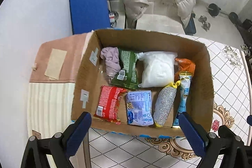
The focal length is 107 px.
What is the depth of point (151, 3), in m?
0.74
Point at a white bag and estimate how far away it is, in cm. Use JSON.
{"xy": [158, 69], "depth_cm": 32.6}
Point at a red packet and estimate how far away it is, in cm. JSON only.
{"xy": [109, 104], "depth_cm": 31.9}
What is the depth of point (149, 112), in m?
0.31
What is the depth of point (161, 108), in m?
0.31
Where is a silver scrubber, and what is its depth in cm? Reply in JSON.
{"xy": [164, 104], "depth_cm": 30.7}
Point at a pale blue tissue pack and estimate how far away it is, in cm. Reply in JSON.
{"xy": [139, 107], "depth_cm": 31.8}
